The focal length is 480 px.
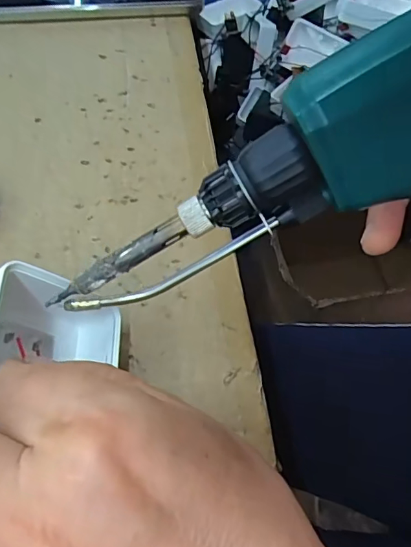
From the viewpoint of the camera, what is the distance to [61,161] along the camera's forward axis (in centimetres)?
26.2

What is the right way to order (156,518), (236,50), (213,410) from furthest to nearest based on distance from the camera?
(236,50) > (213,410) > (156,518)

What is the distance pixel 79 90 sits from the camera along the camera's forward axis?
0.291m

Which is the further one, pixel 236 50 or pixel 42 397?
pixel 236 50

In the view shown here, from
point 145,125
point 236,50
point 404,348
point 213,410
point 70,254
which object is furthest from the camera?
point 236,50

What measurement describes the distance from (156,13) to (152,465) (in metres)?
0.308

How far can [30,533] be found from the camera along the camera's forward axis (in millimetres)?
102

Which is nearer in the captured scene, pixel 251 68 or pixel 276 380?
pixel 276 380

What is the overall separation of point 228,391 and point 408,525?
28.4cm

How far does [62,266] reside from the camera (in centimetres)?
23.3

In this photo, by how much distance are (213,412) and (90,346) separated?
0.057 m

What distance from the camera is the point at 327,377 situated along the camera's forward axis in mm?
405

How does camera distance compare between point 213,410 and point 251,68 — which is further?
point 251,68

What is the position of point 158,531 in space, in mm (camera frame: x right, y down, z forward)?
(-10, 57, 108)

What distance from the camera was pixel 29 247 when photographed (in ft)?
0.778

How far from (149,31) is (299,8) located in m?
0.362

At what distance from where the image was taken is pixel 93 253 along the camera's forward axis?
236 millimetres

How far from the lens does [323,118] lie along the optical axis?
13.5cm

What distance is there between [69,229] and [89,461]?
15.7cm

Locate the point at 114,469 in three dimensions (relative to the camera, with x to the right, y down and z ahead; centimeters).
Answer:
(-2.0, 4.3, 10.6)

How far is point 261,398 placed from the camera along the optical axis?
0.203 m

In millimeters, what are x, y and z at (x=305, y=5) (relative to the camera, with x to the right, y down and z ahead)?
(126, -338, 596)

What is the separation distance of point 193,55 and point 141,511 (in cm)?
28.2
